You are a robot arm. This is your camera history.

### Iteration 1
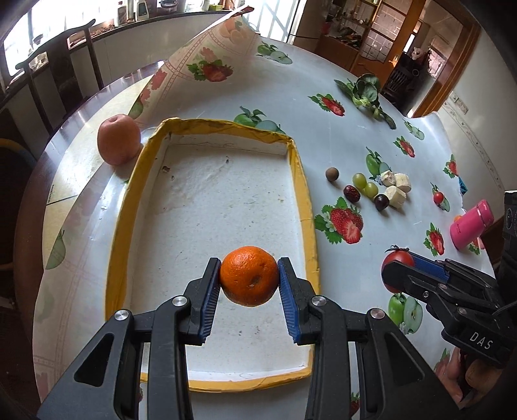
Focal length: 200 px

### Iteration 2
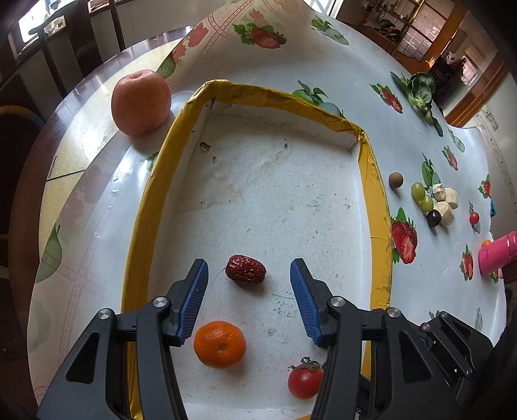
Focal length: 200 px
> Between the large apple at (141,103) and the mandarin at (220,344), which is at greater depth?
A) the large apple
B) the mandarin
A
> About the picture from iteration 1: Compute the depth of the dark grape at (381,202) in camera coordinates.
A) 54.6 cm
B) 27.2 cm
B
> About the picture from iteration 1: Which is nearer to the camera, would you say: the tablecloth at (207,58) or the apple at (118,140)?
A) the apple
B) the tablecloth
A
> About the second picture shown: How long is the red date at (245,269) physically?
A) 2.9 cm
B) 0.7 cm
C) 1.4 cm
A
